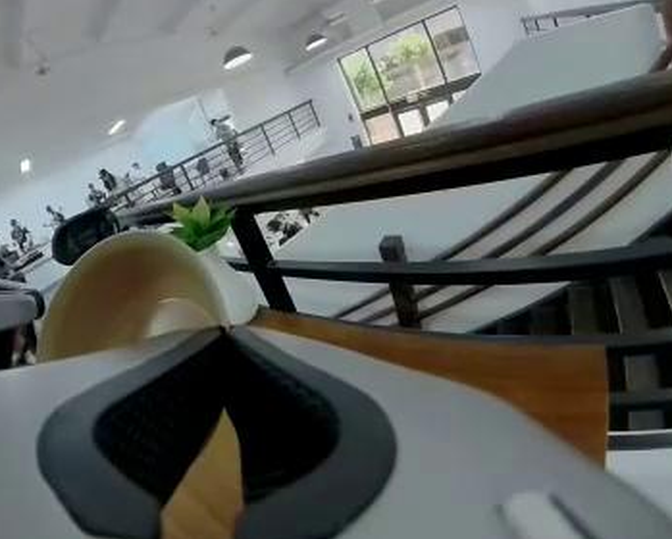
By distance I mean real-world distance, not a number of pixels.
- the spot at pixel x=493, y=151–the spot at pixel x=178, y=0 distance: 534.4 cm
- the spot at pixel x=280, y=318 distance to camera: 65.5 cm
- line length the spot at pixel x=203, y=241 to the spot at pixel x=253, y=235: 18.2 cm
